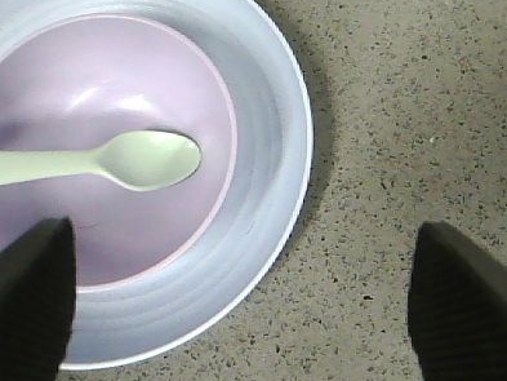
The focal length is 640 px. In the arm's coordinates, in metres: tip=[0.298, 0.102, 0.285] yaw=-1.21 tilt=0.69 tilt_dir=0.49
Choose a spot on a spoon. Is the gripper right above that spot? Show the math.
Spoon: pixel (142, 160)
Where the gripper would land: (284, 294)
Error right in the image ≈ -0.072 m
Error up in the image ≈ 0.066 m
Image right, in the arm's axes = (cos(yaw), sin(yaw)) = (cos(-1.21), sin(-1.21)) = (0.353, -0.936)
Image up, in the arm's axes = (-sin(yaw), cos(yaw)) = (0.936, 0.353)
Move = error right × image right + error up × image up = -0.072 × (0.353, -0.936) + 0.066 × (0.936, 0.353) = (0.036, 0.091) m
New position = tip + move = (0.298, 0.102) + (0.036, 0.091) = (0.334, 0.193) m
Distance to move = √(0.036² + 0.091²) = 0.098 m
Lined up (within 0.02 m)? 0.098 ≥ 0.02, so no
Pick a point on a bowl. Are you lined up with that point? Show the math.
Bowl: pixel (137, 311)
Where the gripper would land: (284, 294)
Error right in the image ≈ -0.072 m
Error up in the image ≈ -0.009 m
Image right, in the arm's axes = (cos(yaw), sin(yaw)) = (cos(-1.21), sin(-1.21)) = (0.353, -0.936)
Image up, in the arm's axes = (-sin(yaw), cos(yaw)) = (0.936, 0.353)
Move = error right × image right + error up × image up = -0.072 × (0.353, -0.936) + (-0.009) × (0.936, 0.353) = (-0.034, 0.064) m
New position = tip + move = (0.298, 0.102) + (-0.034, 0.064) = (0.264, 0.166) m
Distance to move = √((-0.034)² + 0.064²) = 0.072 m
Lined up (within 0.02 m)? 0.072 ≥ 0.02, so no
